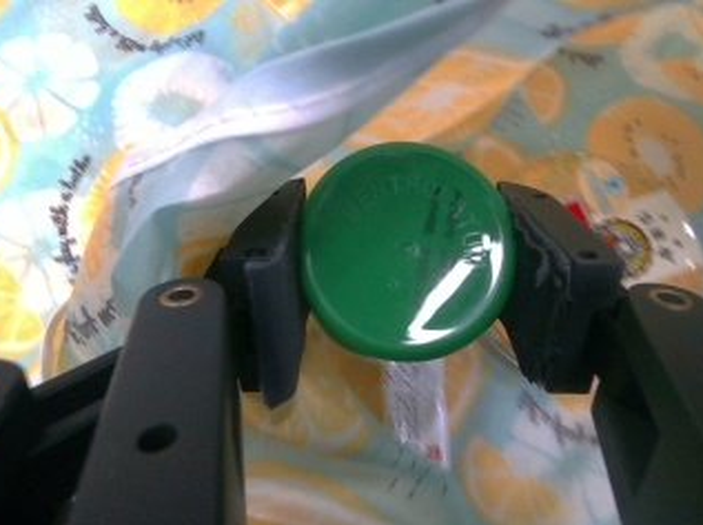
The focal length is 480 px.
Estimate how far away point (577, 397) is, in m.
0.150
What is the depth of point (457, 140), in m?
0.170
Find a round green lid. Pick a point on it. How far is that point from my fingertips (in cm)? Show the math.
Where the fingertips would meet: pixel (389, 244), depth: about 10.8 cm
Round green lid: pixel (409, 249), depth: about 8.0 cm
Forward = object depth - fingertip depth = 8.0 - 10.8 = -2.8 cm
Right of the fingertips: about 0.2 cm
Down from the fingertips: about 0.2 cm
Distance = sqrt(forward^2 + right^2 + down^2) = sqrt((-2.8)^2 + 0.2^2 + 0.2^2) = 2.8 cm
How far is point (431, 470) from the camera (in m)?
0.141
